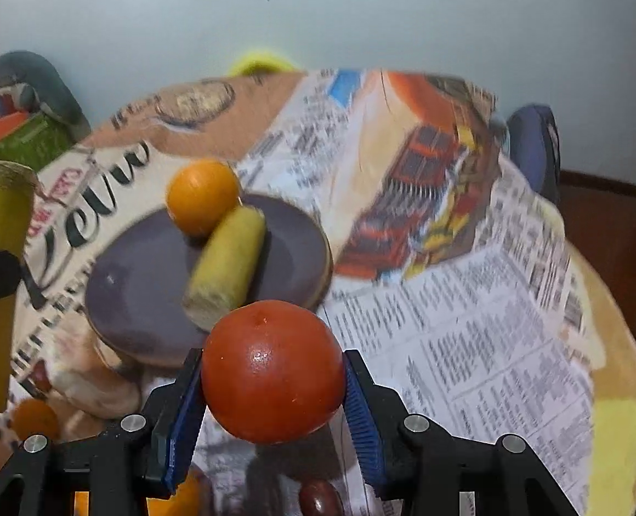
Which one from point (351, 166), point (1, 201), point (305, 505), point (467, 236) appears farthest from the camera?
point (351, 166)

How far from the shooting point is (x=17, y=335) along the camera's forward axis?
216 mm

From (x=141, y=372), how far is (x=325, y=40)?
124.9 cm

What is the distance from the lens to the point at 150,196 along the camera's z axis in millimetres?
356

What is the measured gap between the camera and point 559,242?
9.94 inches

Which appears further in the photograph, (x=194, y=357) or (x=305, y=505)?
(x=305, y=505)

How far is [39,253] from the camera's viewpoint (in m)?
0.274

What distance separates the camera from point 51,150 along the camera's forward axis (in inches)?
45.23

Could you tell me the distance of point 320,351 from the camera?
9.7cm

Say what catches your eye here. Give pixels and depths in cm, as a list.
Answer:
- newspaper-print tablecloth (473, 308): 21.4 cm
- small dark red fruit (321, 498): 13.2 cm
- red tomato (273, 372): 8.8 cm
- dark purple plate (139, 291): 24.0 cm

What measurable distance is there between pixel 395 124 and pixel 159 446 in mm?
402

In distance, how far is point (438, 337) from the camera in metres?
0.202

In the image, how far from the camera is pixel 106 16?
3.019 ft

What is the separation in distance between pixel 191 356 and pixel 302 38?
1.278 metres

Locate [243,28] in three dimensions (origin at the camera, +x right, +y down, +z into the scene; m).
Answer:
(-0.244, -0.865, 1.032)

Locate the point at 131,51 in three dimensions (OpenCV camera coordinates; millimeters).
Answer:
(-729, -879, 1053)

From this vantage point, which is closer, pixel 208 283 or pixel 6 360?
pixel 6 360

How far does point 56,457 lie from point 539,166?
1.387 meters
